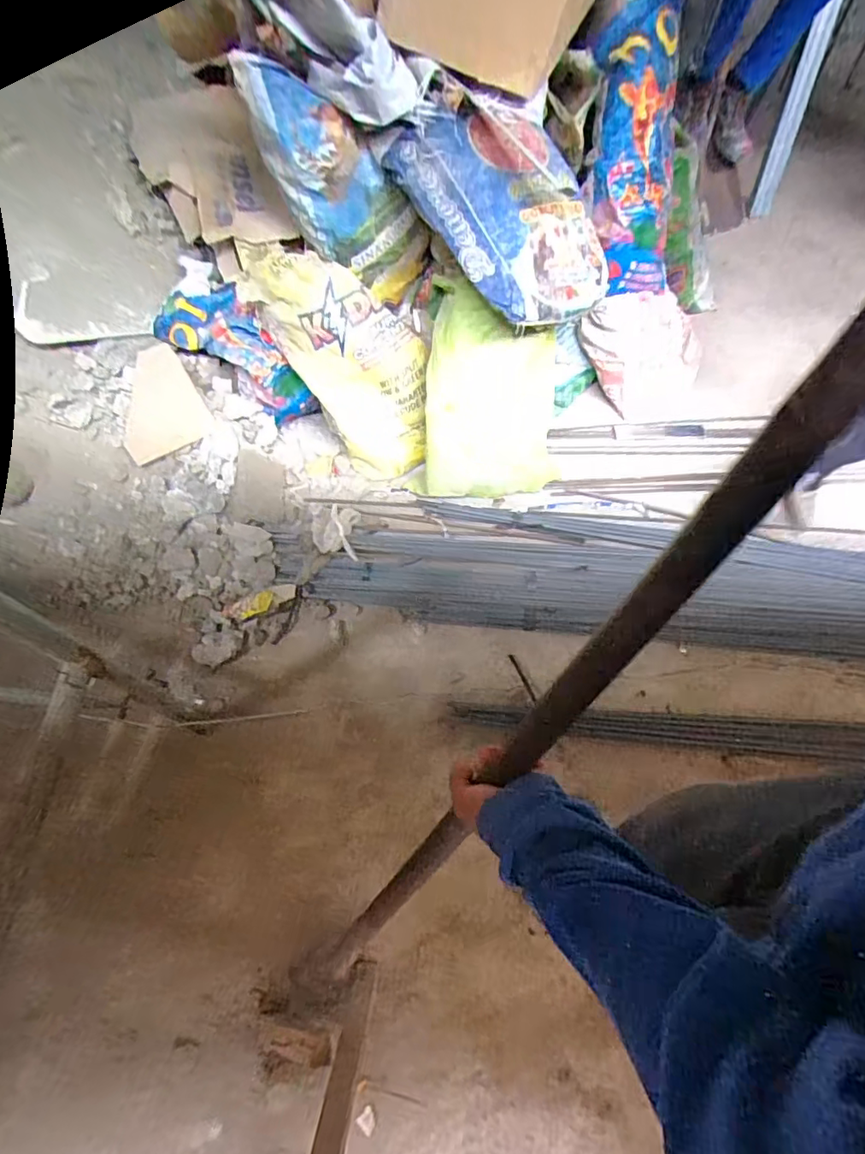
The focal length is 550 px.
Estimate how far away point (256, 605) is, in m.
1.35
